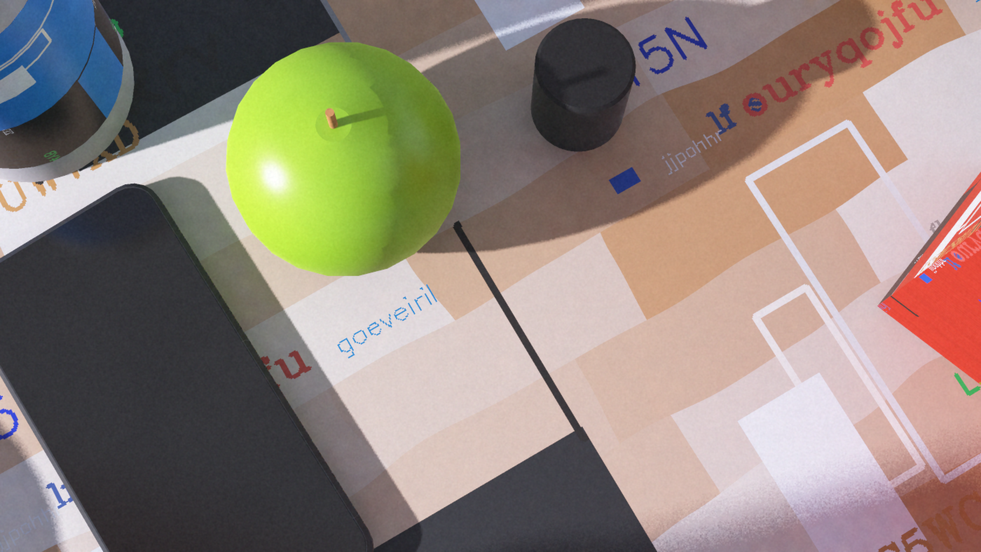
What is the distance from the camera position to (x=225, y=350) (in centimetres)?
44.2

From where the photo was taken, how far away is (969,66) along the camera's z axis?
473 mm

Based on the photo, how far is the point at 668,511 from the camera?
1.440 feet

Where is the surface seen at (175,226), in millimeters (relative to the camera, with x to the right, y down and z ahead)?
(-101, -16, 452)

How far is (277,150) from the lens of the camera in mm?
400

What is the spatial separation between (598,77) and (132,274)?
0.523 feet

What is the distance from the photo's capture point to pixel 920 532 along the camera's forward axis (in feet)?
1.44

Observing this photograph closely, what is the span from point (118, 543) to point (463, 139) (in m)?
0.17

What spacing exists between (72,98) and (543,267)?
6.11 inches

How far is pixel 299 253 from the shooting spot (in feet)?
1.35

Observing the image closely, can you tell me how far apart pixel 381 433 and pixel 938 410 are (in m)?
0.18

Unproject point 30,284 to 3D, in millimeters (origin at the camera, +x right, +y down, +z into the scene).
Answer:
(-146, 3, 446)

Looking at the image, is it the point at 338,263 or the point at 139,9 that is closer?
the point at 338,263

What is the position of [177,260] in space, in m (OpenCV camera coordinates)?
(-0.100, -0.005, 0.448)

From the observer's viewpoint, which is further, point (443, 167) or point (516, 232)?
point (516, 232)

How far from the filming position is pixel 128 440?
43.5 cm

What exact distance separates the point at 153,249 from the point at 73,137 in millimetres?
43

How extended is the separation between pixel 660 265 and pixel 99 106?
0.609 feet

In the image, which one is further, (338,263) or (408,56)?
(408,56)

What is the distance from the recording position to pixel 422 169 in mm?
406

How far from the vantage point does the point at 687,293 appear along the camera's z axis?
45.5 cm
